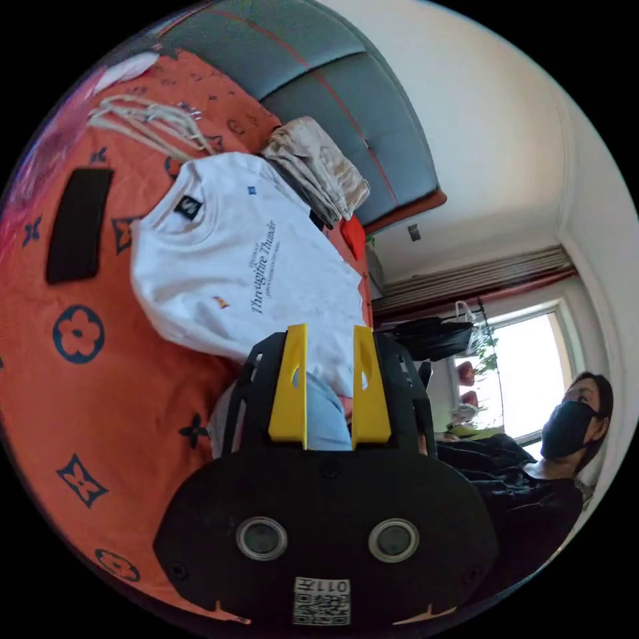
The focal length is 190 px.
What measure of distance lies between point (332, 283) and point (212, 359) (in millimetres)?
510

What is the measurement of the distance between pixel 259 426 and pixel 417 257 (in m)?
2.230

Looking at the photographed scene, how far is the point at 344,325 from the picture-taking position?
0.700m

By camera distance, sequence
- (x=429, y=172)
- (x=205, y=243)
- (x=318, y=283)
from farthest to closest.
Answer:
(x=429, y=172)
(x=318, y=283)
(x=205, y=243)

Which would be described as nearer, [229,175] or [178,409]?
[178,409]

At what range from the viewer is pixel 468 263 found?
1694 millimetres

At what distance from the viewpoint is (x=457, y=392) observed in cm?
156.0

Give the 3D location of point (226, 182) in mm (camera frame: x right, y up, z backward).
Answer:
(-219, 321, -317)

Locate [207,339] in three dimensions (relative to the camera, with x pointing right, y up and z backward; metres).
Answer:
(-0.178, -0.022, -0.253)

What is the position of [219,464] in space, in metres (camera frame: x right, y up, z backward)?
(-0.034, -0.045, -0.045)

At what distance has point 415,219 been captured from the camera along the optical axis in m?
1.468

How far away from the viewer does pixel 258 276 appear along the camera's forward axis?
386mm

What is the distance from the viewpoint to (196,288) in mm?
259

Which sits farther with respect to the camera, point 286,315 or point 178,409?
point 286,315

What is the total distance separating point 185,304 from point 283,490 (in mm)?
289

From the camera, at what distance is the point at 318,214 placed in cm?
64.1

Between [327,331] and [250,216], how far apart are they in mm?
391

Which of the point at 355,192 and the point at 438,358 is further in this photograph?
the point at 438,358

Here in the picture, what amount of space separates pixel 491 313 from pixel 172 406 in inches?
98.48

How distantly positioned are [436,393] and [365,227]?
1.750 meters

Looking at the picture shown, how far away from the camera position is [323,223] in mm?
712

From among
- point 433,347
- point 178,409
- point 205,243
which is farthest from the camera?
point 433,347

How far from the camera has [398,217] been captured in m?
1.179
